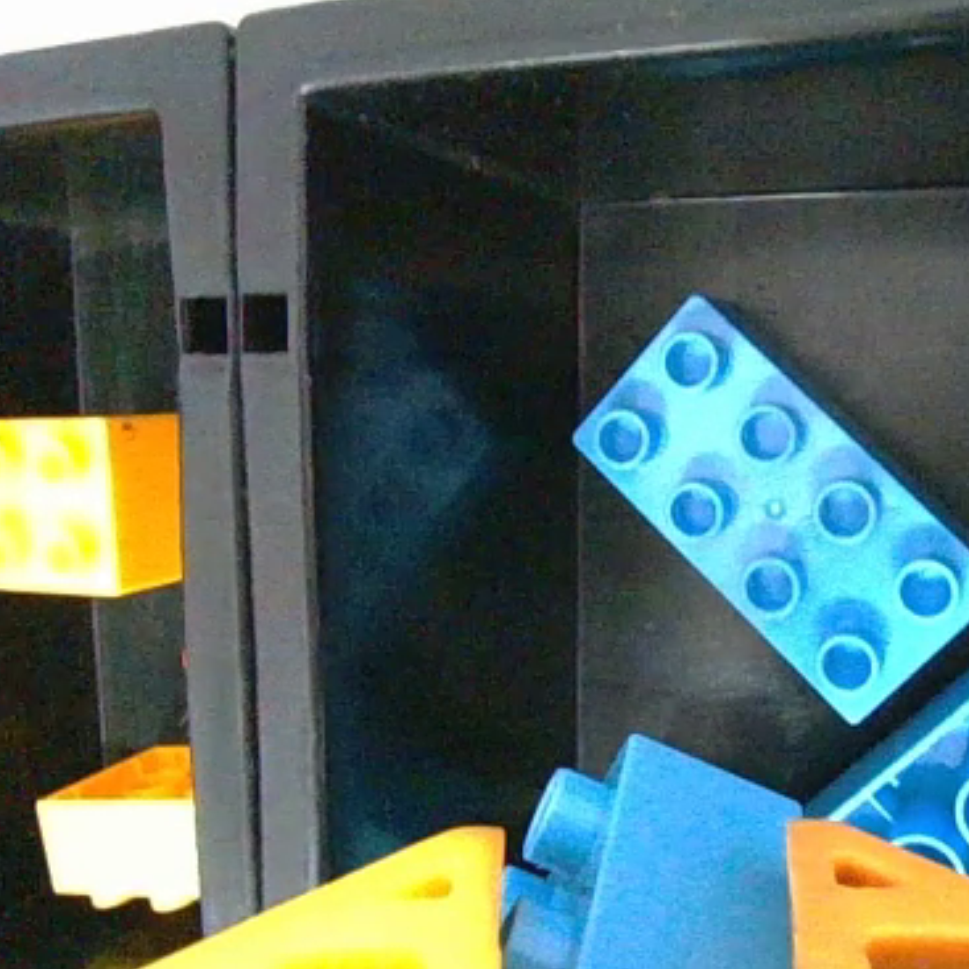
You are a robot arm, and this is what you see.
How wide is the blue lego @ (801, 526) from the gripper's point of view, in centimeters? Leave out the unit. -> 3.0
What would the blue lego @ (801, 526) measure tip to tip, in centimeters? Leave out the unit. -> 6.2
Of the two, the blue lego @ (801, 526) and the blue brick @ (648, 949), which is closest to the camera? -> blue brick
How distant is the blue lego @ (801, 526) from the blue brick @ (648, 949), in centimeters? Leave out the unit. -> 8.5
